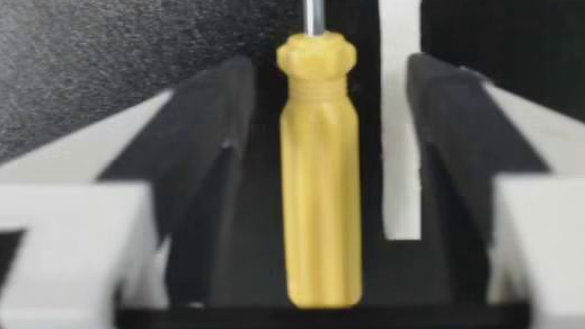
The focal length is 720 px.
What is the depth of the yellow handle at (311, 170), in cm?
15.0
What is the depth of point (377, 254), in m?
0.180
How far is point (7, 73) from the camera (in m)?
0.173
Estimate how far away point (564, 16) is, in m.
0.163
